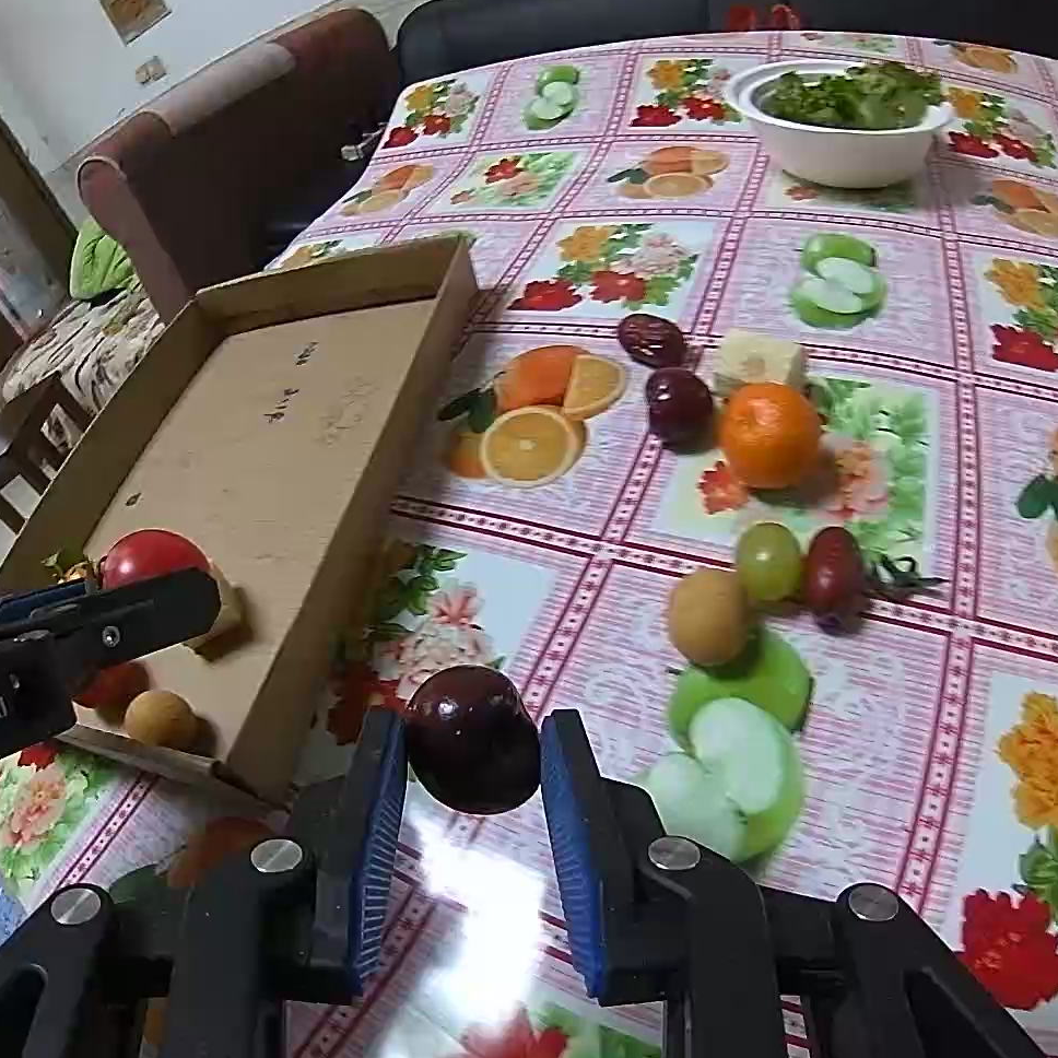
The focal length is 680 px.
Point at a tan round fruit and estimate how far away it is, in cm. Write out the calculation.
Location: (708, 603)
Edges: (707, 568), (707, 665)
Apparent span = 665 - 568 = 97 px
Real span ≈ 2.7 cm
Distance from the camera = focal length · real span / apparent span = 680 · 2.7 / 97 = 18.9 cm
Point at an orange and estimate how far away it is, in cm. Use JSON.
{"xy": [768, 431], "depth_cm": 20.1}
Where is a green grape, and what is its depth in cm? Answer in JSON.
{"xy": [768, 559], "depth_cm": 18.3}
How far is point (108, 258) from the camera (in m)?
2.100
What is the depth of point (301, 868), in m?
0.077
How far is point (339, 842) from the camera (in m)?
0.083
